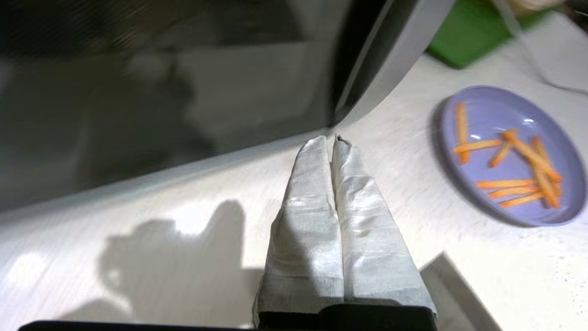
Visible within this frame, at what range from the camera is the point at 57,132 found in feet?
0.636

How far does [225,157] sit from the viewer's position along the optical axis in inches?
12.33

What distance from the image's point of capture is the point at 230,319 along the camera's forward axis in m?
0.247

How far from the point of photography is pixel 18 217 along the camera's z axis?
256 millimetres

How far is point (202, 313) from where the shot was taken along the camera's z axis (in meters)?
0.246

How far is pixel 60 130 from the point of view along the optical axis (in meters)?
0.193

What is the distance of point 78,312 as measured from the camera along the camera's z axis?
9.18 inches

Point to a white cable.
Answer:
[527,59]

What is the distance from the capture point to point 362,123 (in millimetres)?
363
